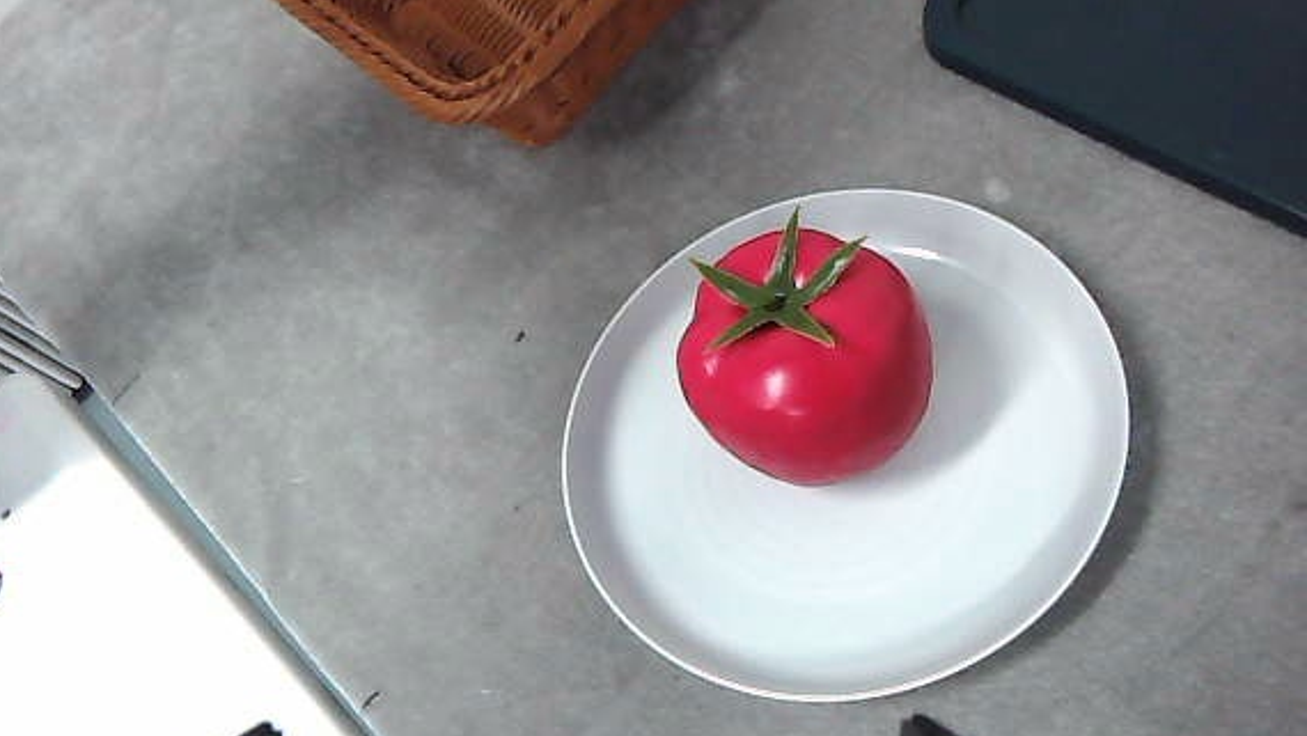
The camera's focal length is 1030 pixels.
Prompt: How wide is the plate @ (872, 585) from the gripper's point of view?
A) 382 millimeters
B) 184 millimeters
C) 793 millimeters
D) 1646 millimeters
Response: B) 184 millimeters

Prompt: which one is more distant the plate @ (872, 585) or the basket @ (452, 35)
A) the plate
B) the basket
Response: B) the basket

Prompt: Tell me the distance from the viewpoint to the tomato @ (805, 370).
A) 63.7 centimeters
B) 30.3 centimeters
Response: B) 30.3 centimeters

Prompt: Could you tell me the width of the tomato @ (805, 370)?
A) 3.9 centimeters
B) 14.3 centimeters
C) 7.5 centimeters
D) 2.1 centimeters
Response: C) 7.5 centimeters

